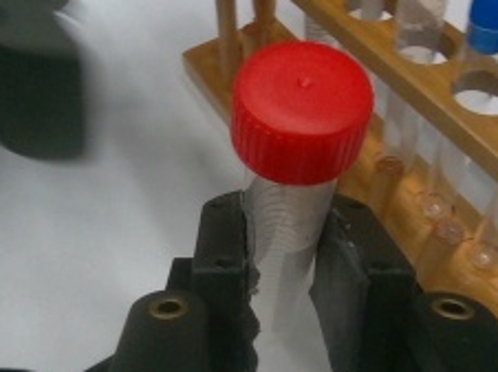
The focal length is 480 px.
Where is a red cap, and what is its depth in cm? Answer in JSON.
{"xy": [302, 89], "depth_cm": 5.6}
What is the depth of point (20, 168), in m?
0.271
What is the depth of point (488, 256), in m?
0.195
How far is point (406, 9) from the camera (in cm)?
16.4
